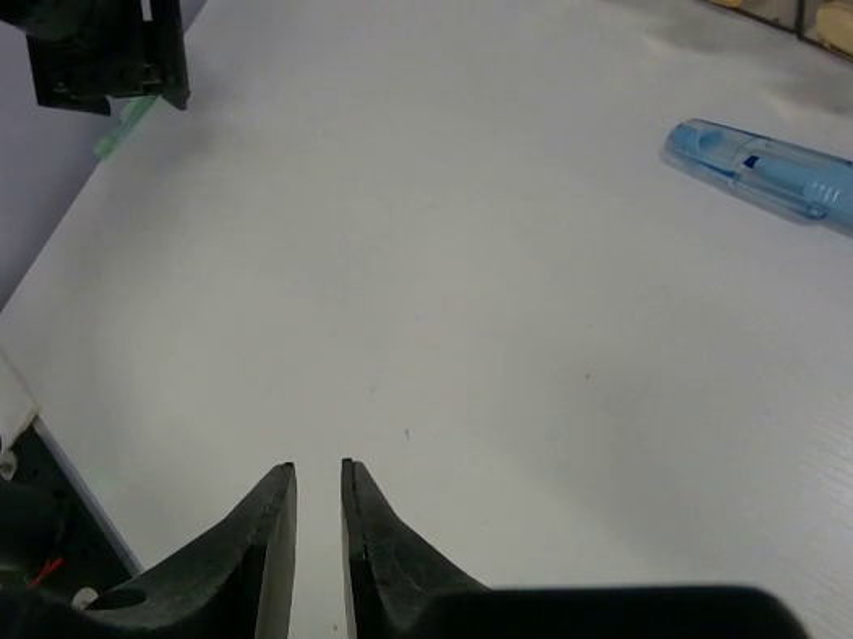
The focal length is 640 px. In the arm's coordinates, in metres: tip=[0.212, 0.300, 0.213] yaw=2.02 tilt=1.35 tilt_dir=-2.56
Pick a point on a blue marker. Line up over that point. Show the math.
Blue marker: at (808, 182)
Going straight down, the gripper lands at: (543, 584)
Gap right in the image ≈ 0.145 m
Gap up in the image ≈ 0.154 m
Image right, in the arm's axes = (cos(yaw), sin(yaw)) = (cos(2.02), sin(2.02)) = (-0.434, 0.901)
Image up, in the arm's axes = (-sin(yaw), cos(yaw)) = (-0.901, -0.434)
Move = gap right · image right + gap up · image up = 0.145 · (-0.434, 0.901) + 0.154 · (-0.901, -0.434) = (-0.202, 0.064) m
Goal = tip + move = (0.212, 0.300) + (-0.202, 0.064) = (0.010, 0.364) m
Length of the move = √((-0.202)² + 0.064²) = 0.212 m
Lined up already (within 0.02 m)? 0.212 ≥ 0.02, so no
